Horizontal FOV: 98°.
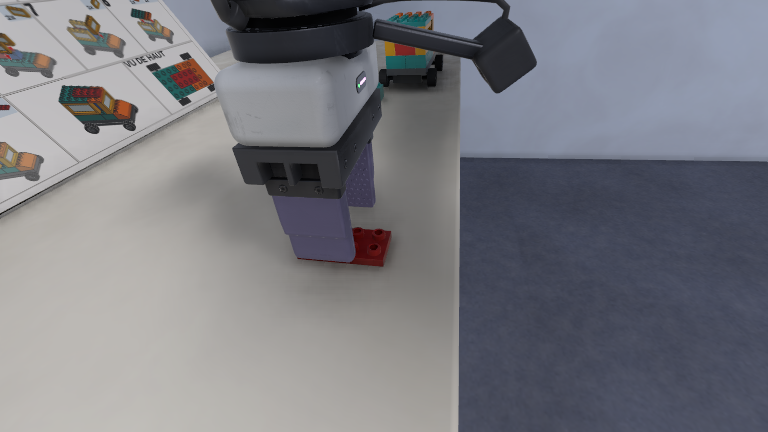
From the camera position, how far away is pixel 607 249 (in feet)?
4.176

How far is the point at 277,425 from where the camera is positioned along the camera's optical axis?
154 mm

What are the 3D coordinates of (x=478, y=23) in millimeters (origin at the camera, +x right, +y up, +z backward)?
(434, 884, -1547)

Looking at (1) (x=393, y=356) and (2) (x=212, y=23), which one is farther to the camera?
(2) (x=212, y=23)

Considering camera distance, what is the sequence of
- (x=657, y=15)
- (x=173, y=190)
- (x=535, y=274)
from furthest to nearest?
(x=657, y=15)
(x=535, y=274)
(x=173, y=190)

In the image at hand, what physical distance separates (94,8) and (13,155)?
25.6cm

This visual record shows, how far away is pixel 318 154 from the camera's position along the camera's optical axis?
0.496ft

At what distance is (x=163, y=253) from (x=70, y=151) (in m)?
0.244

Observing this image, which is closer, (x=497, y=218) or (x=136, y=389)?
(x=136, y=389)

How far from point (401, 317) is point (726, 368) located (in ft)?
3.887

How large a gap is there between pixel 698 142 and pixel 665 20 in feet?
2.134

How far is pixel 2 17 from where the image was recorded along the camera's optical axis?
37.3 cm

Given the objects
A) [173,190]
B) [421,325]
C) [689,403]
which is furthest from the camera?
[689,403]

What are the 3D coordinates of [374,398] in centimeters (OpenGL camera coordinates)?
(-0.5, -8.7, -16.0)

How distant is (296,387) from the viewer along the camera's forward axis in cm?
16.7

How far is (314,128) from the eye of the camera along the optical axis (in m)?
0.143

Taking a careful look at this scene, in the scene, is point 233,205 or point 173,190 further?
point 173,190

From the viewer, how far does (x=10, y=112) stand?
35.0 centimetres

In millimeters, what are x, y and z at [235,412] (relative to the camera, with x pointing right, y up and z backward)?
(-71, -93, -160)

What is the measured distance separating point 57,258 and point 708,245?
5.788 feet

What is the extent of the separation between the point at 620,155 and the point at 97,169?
213.1 cm

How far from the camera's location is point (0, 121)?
341 mm

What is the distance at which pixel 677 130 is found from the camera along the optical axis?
5.460 feet
